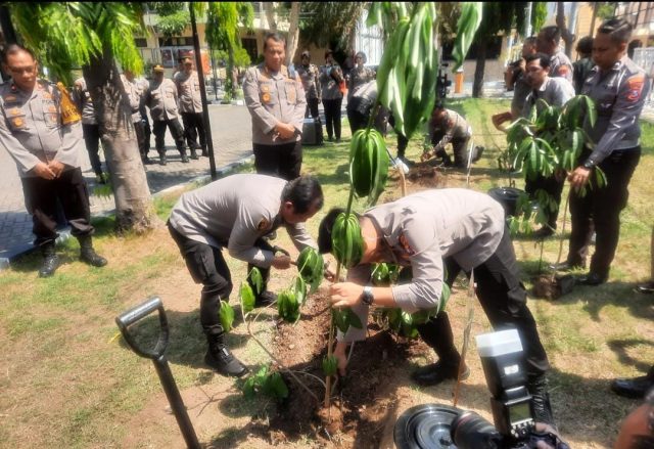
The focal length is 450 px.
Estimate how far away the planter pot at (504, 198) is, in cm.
455.9
